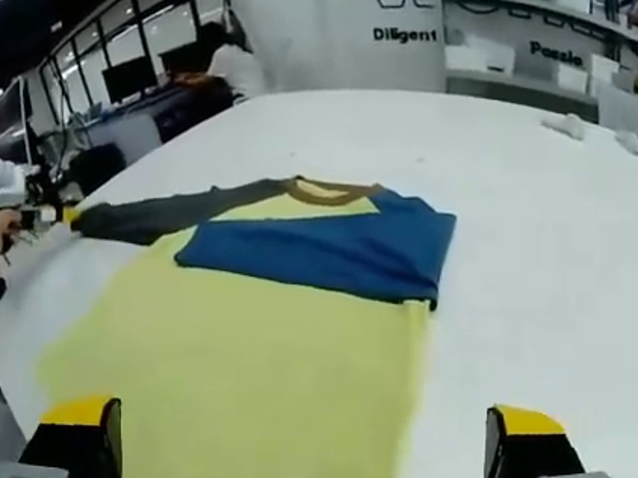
1. Which sits in front relative to the camera, point (511, 117) or point (469, 220)?
point (469, 220)
2. Distance of point (120, 251) from the lens?
39.7 cm
3. I want to know how far point (511, 115) is from the camera.
70.9 cm
4. Is point (291, 183) nearer the camera than point (566, 251), or is it the reverse?
point (566, 251)
5. Find the distance between point (70, 105) and the camera.
425.2 cm
6. Kindly provide the distance between point (70, 105) and point (511, 115).
661.5 cm
